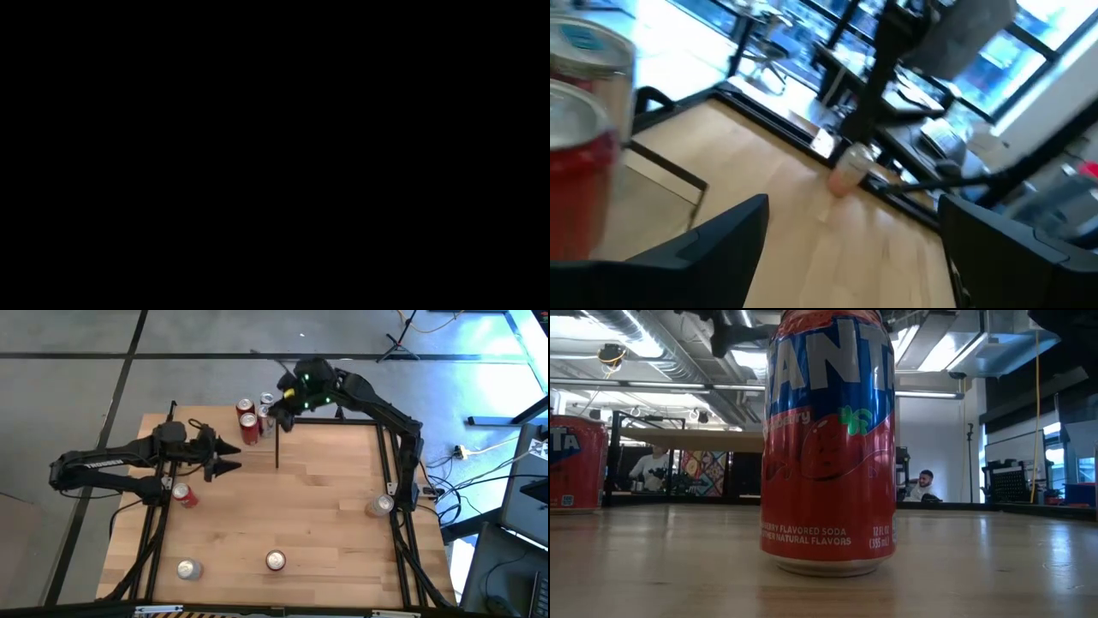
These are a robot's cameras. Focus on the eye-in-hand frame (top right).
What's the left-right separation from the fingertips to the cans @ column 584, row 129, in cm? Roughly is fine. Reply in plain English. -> Seen from the wrist camera, the cans @ column 584, row 129 is offset from the fingertips by 12 centimetres to the left.
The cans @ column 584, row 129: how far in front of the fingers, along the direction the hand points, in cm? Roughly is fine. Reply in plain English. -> Measured along the approach axis, the fingertips are short of the cans @ column 584, row 129 by 3 centimetres.
